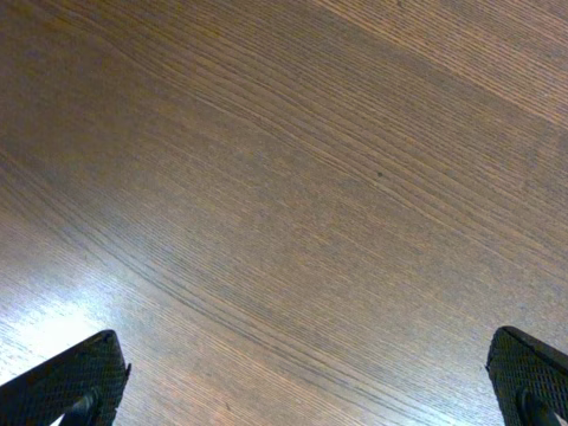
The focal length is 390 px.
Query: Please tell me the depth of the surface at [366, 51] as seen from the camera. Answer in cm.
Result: 28.8 centimetres
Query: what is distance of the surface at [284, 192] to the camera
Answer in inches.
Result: 12.3 inches
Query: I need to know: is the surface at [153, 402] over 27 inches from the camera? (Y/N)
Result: N
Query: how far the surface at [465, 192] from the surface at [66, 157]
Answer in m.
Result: 0.334 metres
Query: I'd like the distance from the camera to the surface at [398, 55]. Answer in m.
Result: 0.284 metres
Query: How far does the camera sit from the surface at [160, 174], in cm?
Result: 33.1 centimetres
